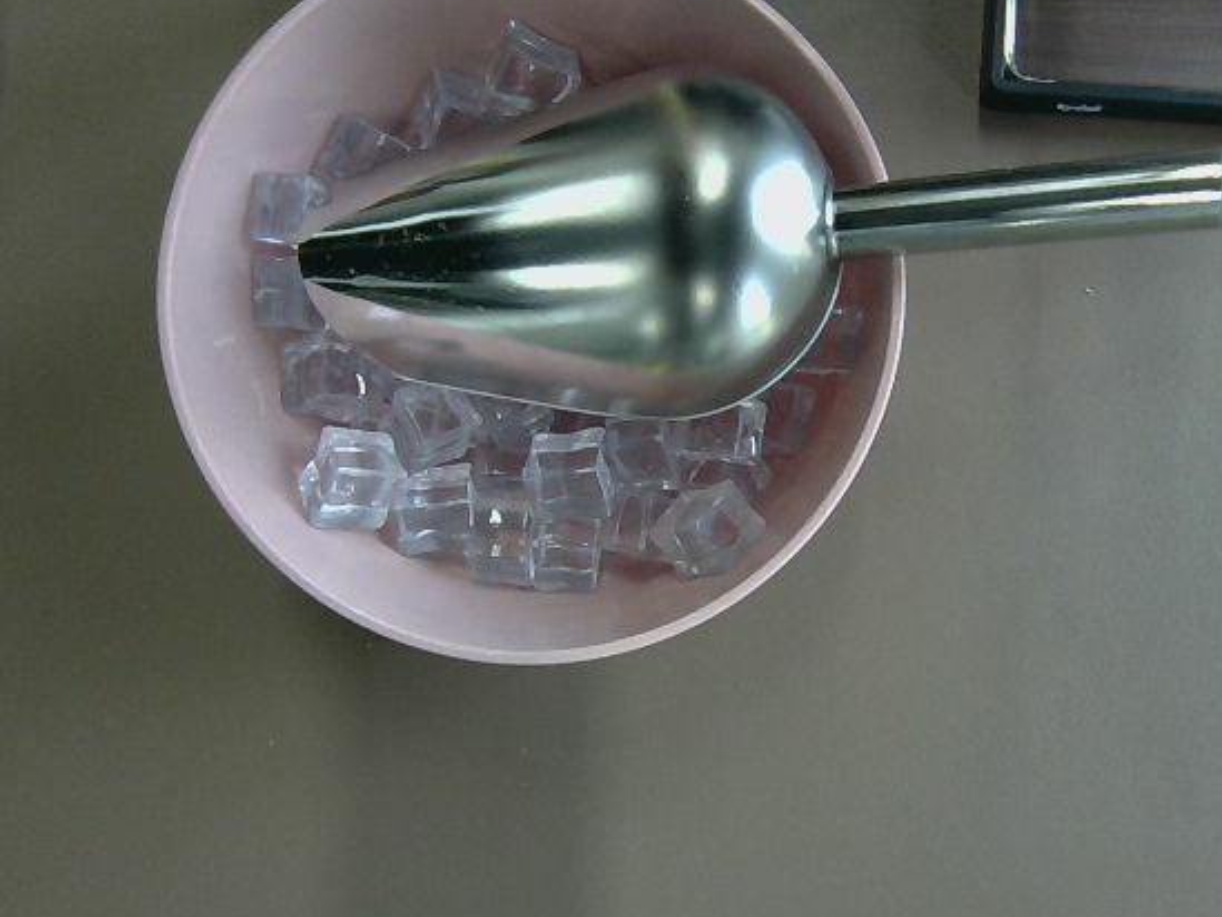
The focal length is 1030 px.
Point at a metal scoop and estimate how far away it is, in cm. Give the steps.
Position in the image: (631, 259)
Edges: (717, 75), (814, 338)
Apparent span = sqrt((814 - 717)^2 + (338 - 75)^2) = 280 px
Actual span ≈ 7.2 cm
Depth = focal length * actual span / apparent span = 1030 * 7.2 / 280 = 26.5 cm
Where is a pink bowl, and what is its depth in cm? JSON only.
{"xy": [352, 52], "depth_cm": 29.8}
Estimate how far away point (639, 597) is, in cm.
31.1
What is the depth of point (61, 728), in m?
0.369
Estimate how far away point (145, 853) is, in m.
0.368
